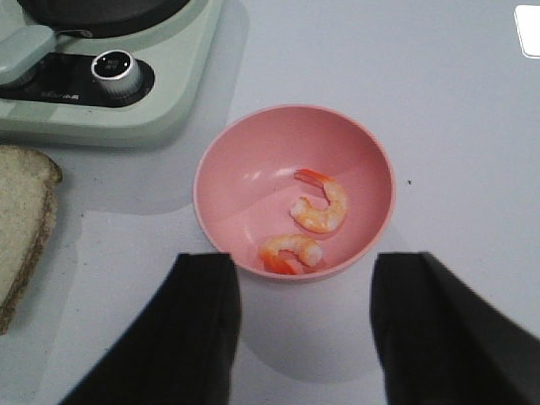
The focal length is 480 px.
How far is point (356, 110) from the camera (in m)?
0.430
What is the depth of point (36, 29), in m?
0.368
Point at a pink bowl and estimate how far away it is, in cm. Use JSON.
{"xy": [247, 190], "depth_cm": 36.4}
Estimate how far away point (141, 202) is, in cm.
38.8
